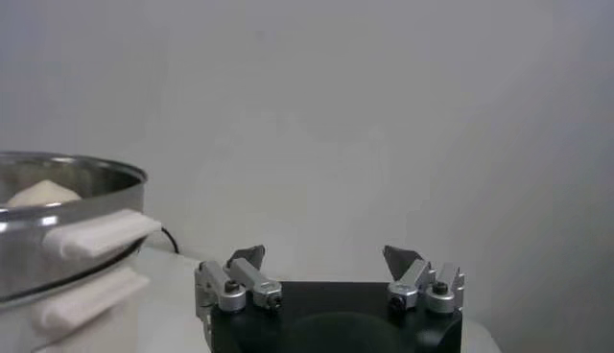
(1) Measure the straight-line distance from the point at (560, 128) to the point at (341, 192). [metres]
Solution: 0.368 m
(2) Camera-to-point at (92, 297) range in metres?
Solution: 0.274 m
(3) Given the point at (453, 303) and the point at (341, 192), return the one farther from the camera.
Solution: The point at (341, 192)
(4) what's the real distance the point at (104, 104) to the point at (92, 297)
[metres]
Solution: 0.538 m
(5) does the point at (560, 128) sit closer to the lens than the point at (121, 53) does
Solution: Yep
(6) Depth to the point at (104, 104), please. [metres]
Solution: 0.670 m
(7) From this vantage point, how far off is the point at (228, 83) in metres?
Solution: 0.604 m
